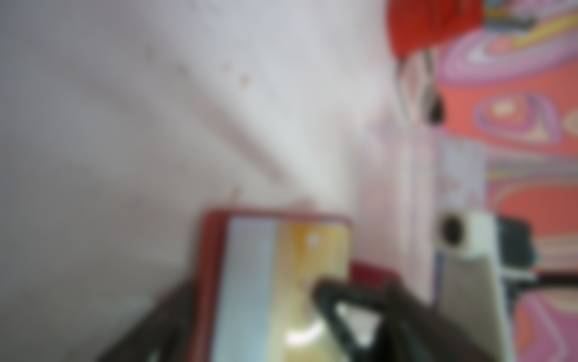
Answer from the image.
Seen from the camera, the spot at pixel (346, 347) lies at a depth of 140 mm.
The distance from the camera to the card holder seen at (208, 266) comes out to 98 mm.
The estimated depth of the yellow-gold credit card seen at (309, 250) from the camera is 143 mm.
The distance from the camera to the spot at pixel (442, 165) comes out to 267 mm.
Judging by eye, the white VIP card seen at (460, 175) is 264 mm from the camera.
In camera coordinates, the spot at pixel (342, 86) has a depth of 214 mm.
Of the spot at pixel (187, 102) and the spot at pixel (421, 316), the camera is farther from the spot at pixel (187, 102).
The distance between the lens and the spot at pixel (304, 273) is 141 mm.
